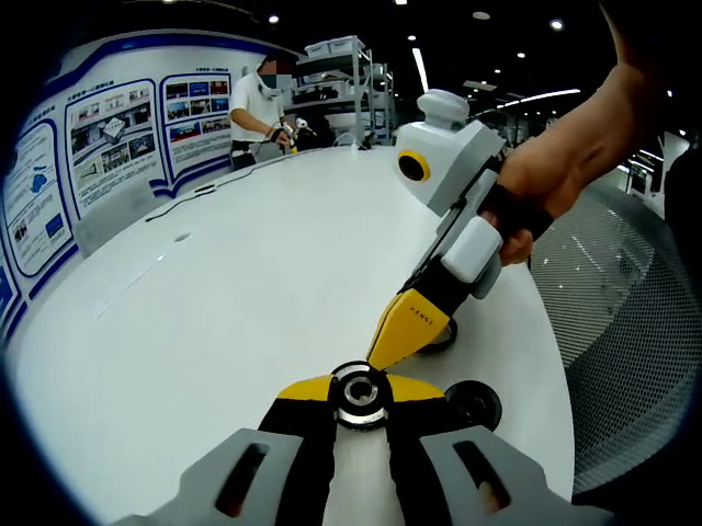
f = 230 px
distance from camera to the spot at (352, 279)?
approximately 24.5 cm
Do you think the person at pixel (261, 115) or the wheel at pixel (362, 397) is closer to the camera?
the wheel
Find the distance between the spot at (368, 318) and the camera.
approximately 20.0 cm
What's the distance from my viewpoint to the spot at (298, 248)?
approximately 30.8 cm
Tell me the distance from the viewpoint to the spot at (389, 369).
approximately 15.6 cm
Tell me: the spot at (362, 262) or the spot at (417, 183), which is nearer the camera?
the spot at (417, 183)
